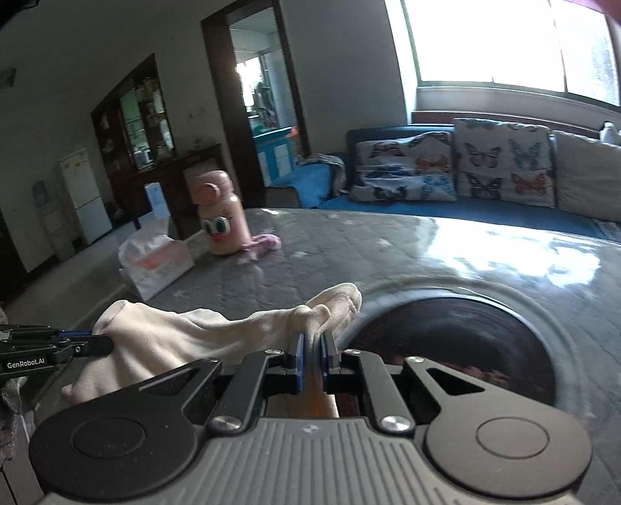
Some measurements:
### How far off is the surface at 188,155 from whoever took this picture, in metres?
2.467 metres.

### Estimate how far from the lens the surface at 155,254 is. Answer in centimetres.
45.1 centimetres.

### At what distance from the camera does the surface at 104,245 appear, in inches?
130.1 inches.

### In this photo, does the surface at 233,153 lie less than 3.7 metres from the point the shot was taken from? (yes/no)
Yes.

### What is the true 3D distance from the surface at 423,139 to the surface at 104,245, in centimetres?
404.5 centimetres.

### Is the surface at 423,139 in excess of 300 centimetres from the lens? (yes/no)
No.

